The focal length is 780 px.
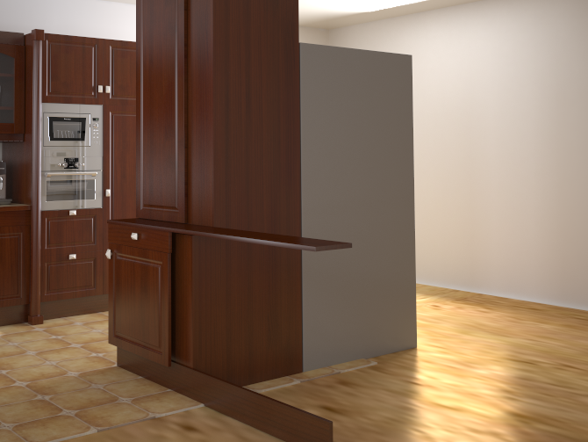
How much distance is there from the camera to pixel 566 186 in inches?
239

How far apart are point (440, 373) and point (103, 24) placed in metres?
3.87

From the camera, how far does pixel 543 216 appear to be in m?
6.23

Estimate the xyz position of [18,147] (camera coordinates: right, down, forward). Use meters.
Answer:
(-1.99, -0.52, 5.48)

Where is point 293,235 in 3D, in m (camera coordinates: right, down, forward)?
(0.00, 0.07, 4.15)

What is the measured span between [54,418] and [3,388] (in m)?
0.57

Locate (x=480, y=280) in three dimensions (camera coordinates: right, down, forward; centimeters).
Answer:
(156, 49, 673)

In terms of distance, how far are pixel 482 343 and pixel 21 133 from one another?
3380mm

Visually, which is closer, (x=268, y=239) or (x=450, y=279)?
(x=268, y=239)

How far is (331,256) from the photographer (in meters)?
4.34

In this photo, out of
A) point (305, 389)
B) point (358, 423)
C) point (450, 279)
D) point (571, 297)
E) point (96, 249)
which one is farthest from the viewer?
point (450, 279)

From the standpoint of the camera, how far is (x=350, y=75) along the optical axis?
14.3 feet

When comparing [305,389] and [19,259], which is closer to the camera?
[305,389]

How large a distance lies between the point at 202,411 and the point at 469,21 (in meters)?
4.36

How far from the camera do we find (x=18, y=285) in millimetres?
5337

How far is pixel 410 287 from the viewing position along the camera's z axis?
4779 mm

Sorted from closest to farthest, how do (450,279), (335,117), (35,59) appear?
(335,117) → (35,59) → (450,279)

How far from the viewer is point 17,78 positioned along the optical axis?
5.31m

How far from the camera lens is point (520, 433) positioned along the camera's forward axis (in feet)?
11.2

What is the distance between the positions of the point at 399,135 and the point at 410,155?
0.48ft

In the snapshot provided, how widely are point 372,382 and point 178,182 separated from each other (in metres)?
1.42

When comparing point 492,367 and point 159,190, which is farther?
point 492,367

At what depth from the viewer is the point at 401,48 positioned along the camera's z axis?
23.5 feet
